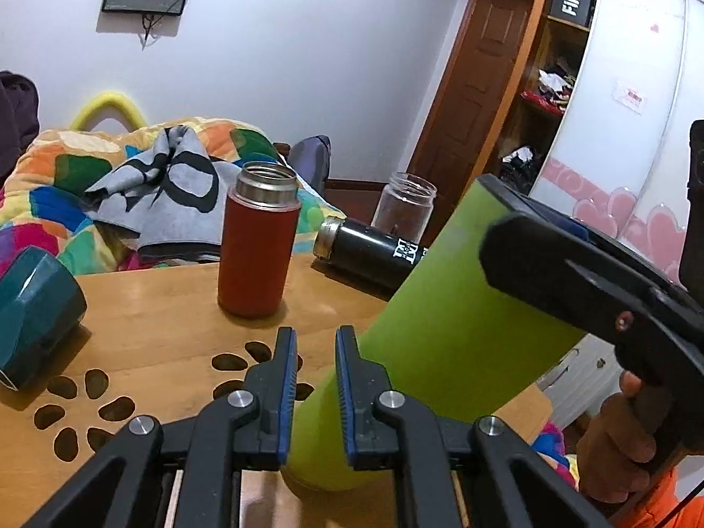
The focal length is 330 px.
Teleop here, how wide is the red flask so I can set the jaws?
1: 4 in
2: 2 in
2
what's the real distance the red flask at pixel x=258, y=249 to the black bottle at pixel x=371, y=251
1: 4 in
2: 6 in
2
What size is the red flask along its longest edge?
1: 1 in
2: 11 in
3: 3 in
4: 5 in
4
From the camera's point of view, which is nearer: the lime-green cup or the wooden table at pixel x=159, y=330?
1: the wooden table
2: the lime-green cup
2
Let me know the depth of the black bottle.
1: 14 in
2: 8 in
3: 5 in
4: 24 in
1
